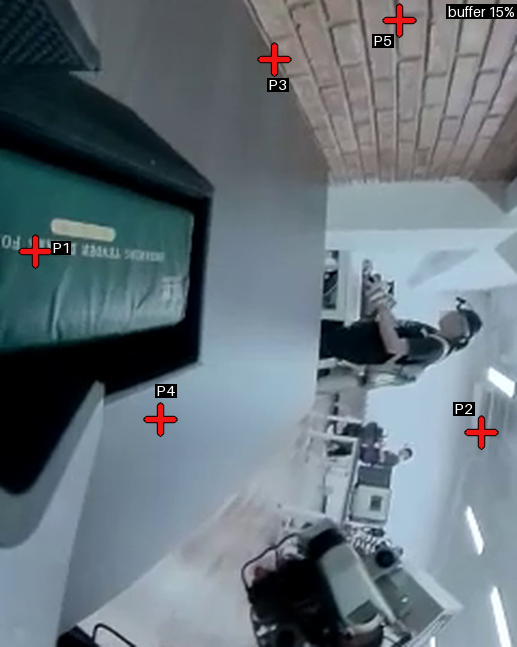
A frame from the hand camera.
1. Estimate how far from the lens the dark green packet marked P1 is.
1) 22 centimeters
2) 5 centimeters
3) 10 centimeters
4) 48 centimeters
3)
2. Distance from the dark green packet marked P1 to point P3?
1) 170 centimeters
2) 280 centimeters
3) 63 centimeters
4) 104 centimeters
3)
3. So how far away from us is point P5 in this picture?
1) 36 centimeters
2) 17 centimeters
1)
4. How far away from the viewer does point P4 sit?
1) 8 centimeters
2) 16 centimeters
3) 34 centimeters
3)
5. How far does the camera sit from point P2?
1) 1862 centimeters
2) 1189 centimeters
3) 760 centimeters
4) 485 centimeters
4)
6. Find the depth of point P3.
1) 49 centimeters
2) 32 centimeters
1)
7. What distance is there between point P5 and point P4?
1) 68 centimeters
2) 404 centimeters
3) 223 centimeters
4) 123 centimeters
1)
